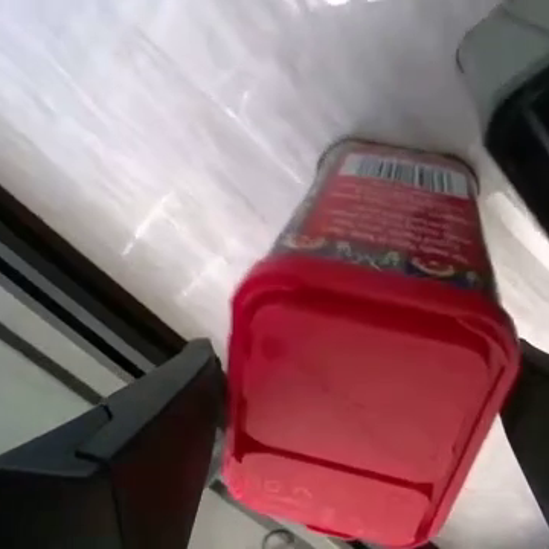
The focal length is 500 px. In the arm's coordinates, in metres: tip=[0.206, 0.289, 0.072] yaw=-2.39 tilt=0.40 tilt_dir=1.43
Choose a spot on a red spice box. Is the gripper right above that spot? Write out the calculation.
Red spice box: pixel (371, 389)
Spot straight below the gripper: (356, 367)
Error right in the image: about 0.006 m
Error up in the image: about 0.014 m (measured in the arm's xy plane; from this camera angle, the point appears below the landing spot)
Image right, in the arm's axes = (cos(yaw), sin(yaw)) = (cos(-2.39), sin(-2.39)) = (-0.731, -0.683)
Image up, in the arm's axes = (-sin(yaw), cos(yaw)) = (0.683, -0.731)
Move = error right * image right + error up * image up = 0.006 * (-0.731, -0.683) + 0.014 * (0.683, -0.731) = (0.005, -0.014) m
Goal = tip + move = (0.206, 0.289) + (0.005, -0.014) = (0.211, 0.275) m
Distance to move = sqrt(0.005^2 + (-0.014)^2) = 0.015 m
Lined up (within 0.02 m)? 0.015 < 0.02, so yes
